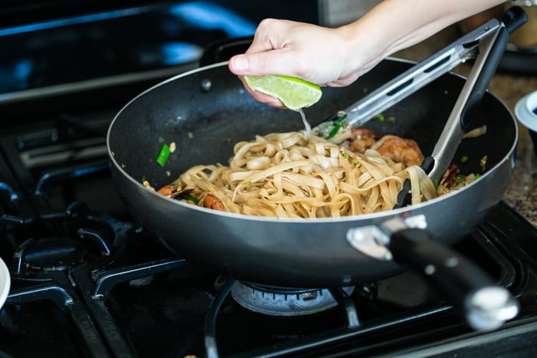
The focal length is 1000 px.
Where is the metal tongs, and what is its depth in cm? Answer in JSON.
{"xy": [426, 73], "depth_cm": 86.3}
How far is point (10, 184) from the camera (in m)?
0.950
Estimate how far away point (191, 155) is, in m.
0.943
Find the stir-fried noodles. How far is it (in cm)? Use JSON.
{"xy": [302, 180], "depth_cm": 83.0}
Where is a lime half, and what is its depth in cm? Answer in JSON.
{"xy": [286, 89], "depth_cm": 77.1}
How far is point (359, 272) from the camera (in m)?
0.696
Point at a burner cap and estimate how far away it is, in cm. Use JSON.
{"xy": [284, 299], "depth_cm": 77.9}
